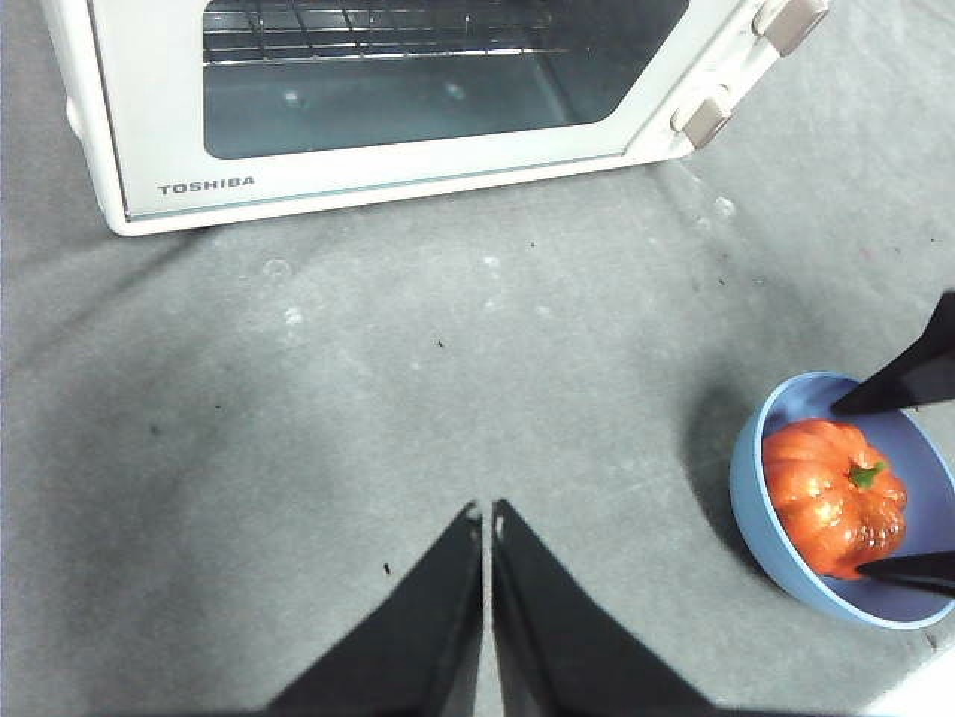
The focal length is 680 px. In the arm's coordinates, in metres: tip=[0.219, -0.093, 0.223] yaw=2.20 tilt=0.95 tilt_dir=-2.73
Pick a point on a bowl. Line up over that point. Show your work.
Bowl: at (776, 539)
Spot straight below the gripper: (357, 676)
Error right in the image: about 0.192 m
Error up in the image: about 0.060 m
Image right, in the arm's axes = (cos(yaw), sin(yaw)) = (cos(2.20), sin(2.20)) = (-0.589, 0.808)
Image up, in the arm's axes = (-sin(yaw), cos(yaw)) = (-0.808, -0.589)
Move = error right * image right + error up * image up = 0.192 * (-0.589, 0.808) + 0.060 * (-0.808, -0.589) = (-0.162, 0.120) m
Target = tip + move = (0.219, -0.093) + (-0.162, 0.120) = (0.057, 0.027) m
Length of the move = sqrt((-0.162)^2 + 0.120^2) = 0.202 m
Already lined up (within 0.02 m)? 0.202 >= 0.02, so no
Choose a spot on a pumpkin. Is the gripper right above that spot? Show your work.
Pumpkin: at (834, 498)
Spot straight below the gripper: (357, 676)
Error right in the image: about 0.227 m
Error up in the image: about 0.082 m
Image right, in the arm's axes = (cos(yaw), sin(yaw)) = (cos(2.20), sin(2.20)) = (-0.589, 0.808)
Image up, in the arm's axes = (-sin(yaw), cos(yaw)) = (-0.808, -0.589)
Move = error right * image right + error up * image up = 0.227 * (-0.589, 0.808) + 0.082 * (-0.808, -0.589) = (-0.200, 0.135) m
Target = tip + move = (0.219, -0.093) + (-0.200, 0.135) = (0.019, 0.042) m
Length of the move = sqrt((-0.200)^2 + 0.135^2) = 0.241 m
Lined up (within 0.02 m)? 0.241 >= 0.02, so no
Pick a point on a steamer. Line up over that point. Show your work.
Steamer: at (405, 105)
Spot straight below the gripper: (357, 676)
Error right in the image: about -0.006 m (measured in the arm's xy plane; from this camera angle, the point appears right of the landing spot)
Error up in the image: about 0.315 m
Image right, in the arm's axes = (cos(yaw), sin(yaw)) = (cos(2.20), sin(2.20)) = (-0.589, 0.808)
Image up, in the arm's axes = (-sin(yaw), cos(yaw)) = (-0.808, -0.589)
Move = error right * image right + error up * image up = -0.006 * (-0.589, 0.808) + 0.315 * (-0.808, -0.589) = (-0.251, -0.190) m
Target = tip + move = (0.219, -0.093) + (-0.251, -0.190) = (-0.032, -0.283) m
Length of the move = sqrt((-0.251)^2 + (-0.190)^2) = 0.315 m
Already lined up (within 0.02 m)? 0.315 >= 0.02, so no
